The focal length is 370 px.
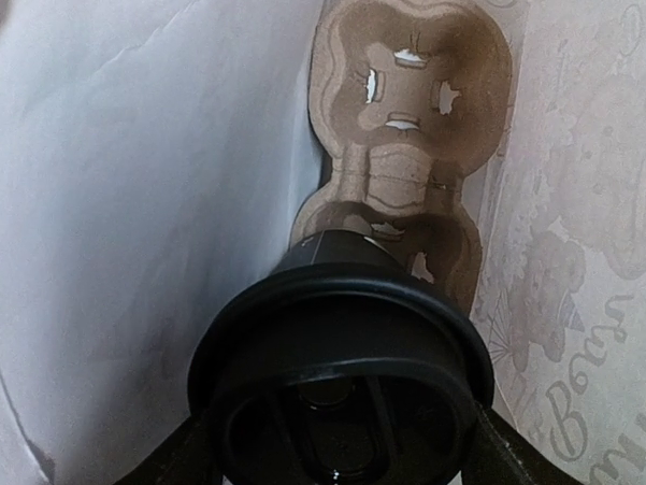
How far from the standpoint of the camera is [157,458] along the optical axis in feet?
0.214

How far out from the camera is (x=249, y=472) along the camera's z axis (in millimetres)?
81

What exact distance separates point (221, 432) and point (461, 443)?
0.059m

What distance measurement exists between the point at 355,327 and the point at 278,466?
44 millimetres

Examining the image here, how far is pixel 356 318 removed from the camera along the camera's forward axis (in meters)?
0.082

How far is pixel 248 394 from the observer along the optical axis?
0.240ft

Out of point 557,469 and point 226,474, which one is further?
point 226,474

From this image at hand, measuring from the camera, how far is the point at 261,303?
89 mm

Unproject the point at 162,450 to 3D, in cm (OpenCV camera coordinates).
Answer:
(-3.7, 4.7, 6.9)

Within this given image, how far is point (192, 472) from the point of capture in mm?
75

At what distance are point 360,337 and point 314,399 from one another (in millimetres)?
26

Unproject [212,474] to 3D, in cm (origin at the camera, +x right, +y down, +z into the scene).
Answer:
(-3.2, 6.6, 8.6)

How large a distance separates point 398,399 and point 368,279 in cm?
3.2

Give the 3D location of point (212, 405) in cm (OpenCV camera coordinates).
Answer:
(-2.6, 3.8, 7.6)

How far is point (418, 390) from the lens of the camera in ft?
0.268

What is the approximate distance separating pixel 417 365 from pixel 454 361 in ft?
0.054

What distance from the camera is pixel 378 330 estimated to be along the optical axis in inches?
3.10

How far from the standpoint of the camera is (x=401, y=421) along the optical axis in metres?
0.086

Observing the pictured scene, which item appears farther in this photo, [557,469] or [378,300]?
[378,300]

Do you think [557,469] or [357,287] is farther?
[357,287]

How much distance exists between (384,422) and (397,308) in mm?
30
